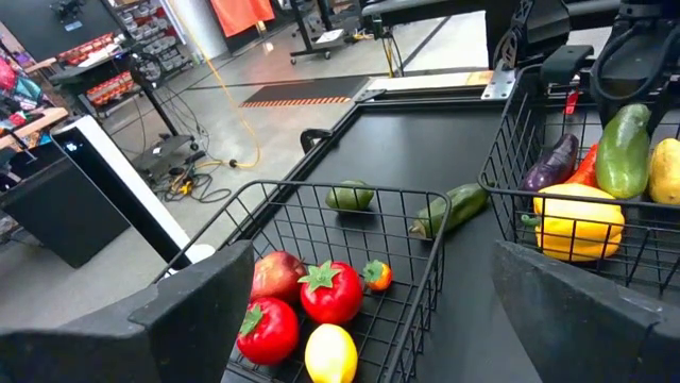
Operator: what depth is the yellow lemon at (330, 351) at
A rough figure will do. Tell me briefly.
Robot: 329 mm from the camera.
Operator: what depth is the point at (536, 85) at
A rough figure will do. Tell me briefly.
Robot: 598 mm from the camera.
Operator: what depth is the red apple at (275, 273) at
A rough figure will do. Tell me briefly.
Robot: 409 mm from the camera.
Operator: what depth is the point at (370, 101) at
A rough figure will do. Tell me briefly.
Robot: 831 mm from the camera.
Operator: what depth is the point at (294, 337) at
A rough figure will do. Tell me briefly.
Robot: 367 mm from the camera.
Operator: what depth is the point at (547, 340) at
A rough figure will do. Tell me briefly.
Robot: 81 mm from the camera.
